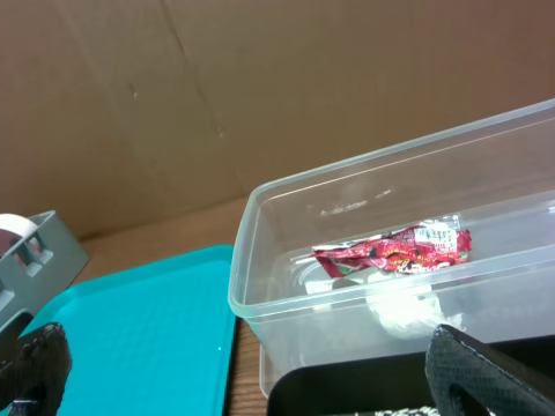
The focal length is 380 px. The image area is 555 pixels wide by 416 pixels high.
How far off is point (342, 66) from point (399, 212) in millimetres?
250

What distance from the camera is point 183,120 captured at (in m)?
0.592

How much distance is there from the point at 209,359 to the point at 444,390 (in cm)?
28.9

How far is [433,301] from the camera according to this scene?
0.228 m

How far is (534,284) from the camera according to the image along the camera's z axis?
0.742ft

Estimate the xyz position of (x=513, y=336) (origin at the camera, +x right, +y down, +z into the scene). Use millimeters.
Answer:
(149, 82, 250)

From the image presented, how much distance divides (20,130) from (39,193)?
0.127 m

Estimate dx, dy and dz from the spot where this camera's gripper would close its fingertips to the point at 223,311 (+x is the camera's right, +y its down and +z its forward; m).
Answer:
(-0.050, 0.075, 0.301)

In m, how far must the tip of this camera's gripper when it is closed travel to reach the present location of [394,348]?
0.188

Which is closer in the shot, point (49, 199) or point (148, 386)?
point (148, 386)

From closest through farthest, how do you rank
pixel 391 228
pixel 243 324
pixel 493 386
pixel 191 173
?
pixel 493 386
pixel 243 324
pixel 391 228
pixel 191 173

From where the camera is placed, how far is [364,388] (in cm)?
25.0

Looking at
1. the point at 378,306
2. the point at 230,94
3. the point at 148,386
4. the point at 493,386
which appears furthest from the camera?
the point at 230,94

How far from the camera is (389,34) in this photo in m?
0.513

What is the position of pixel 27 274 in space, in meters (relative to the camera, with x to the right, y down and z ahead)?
(-0.354, 0.094, 0.501)

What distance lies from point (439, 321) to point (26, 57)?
0.664m

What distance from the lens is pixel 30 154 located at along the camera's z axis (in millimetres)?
641

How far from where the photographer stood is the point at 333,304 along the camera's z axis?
226mm

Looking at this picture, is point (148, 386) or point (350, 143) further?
point (350, 143)

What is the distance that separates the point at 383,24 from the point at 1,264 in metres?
0.600

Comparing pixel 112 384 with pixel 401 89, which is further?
pixel 401 89

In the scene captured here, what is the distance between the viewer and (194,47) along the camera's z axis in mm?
536

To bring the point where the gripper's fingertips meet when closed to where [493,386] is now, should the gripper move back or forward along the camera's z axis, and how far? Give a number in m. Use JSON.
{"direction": "back", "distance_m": 0.020}

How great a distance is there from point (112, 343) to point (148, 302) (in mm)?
66

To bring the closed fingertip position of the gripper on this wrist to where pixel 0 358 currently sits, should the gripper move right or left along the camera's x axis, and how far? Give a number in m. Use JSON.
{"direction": "left", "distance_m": 0.046}

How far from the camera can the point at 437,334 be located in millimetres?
95

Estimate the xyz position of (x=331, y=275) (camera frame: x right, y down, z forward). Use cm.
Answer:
(5.1, 6.5, 36.7)
